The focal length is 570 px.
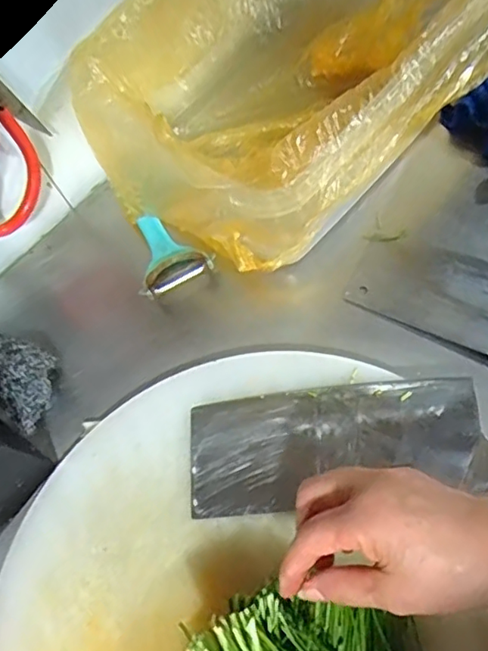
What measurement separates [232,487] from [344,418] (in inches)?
3.59

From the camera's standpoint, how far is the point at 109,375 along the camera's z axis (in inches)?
23.67

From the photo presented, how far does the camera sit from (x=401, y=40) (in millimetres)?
541

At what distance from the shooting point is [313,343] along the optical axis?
447 mm

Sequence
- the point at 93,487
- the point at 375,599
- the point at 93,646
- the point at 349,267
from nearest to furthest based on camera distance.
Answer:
1. the point at 375,599
2. the point at 93,646
3. the point at 93,487
4. the point at 349,267

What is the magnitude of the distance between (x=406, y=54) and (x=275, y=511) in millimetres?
329

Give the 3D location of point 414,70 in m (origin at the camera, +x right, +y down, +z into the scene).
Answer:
(0.120, -0.178, 0.398)

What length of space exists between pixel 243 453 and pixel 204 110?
330 millimetres

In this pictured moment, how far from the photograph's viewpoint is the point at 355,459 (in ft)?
1.24

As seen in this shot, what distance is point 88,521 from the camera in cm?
39.7

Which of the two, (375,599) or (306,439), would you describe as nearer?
(375,599)

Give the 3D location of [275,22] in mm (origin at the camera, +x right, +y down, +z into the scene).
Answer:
(29, -268, 516)

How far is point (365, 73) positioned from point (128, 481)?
0.42m

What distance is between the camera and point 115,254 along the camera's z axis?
0.61 metres

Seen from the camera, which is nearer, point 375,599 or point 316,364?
point 375,599

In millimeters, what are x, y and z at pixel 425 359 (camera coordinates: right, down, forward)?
(139, 26, 422)

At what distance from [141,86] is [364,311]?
281 millimetres

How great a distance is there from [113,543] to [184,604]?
2.52 inches

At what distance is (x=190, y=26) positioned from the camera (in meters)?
0.51

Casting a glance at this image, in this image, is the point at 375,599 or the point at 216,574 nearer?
the point at 375,599

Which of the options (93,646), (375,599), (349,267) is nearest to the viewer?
(375,599)

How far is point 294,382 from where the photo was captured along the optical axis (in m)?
0.41

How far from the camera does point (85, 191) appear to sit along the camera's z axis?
1.800 ft
